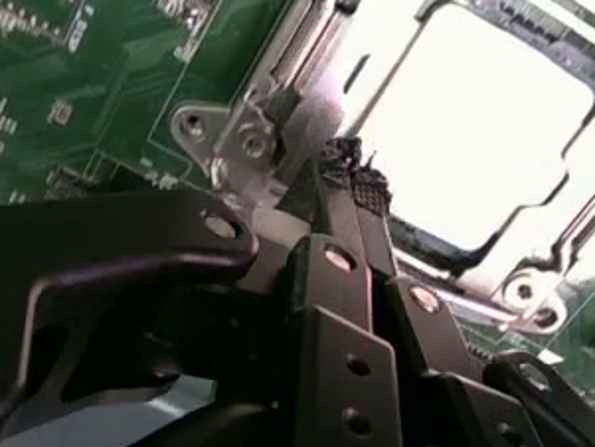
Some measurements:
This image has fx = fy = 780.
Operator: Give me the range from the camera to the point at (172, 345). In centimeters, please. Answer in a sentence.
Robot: The camera is 11 cm from the point at (172, 345).
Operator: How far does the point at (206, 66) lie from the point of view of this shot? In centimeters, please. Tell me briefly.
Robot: 16 cm.
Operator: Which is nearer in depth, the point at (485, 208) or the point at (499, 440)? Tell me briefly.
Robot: Closer: the point at (499, 440)
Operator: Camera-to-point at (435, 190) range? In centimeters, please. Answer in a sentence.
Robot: I'd say 16 cm.
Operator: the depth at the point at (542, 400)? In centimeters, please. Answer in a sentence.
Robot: It's about 11 cm away.
